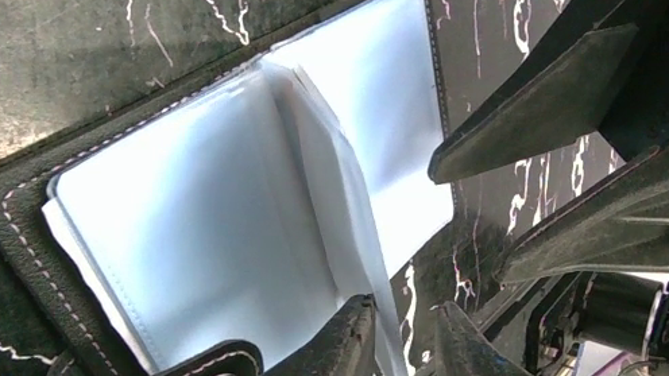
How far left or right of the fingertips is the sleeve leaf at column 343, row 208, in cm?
left: 1.8

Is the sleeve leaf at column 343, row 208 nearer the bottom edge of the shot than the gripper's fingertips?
no

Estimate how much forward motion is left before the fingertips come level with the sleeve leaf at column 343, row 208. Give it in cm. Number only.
3.5

